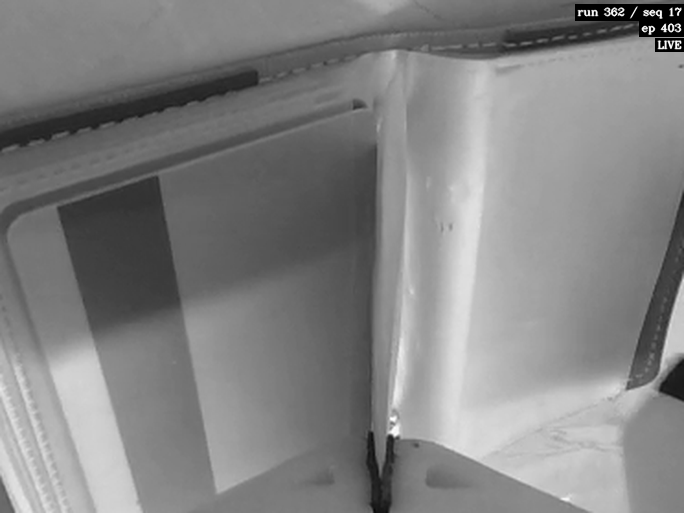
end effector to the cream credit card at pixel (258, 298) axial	3 centimeters
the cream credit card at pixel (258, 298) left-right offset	left 2 centimeters
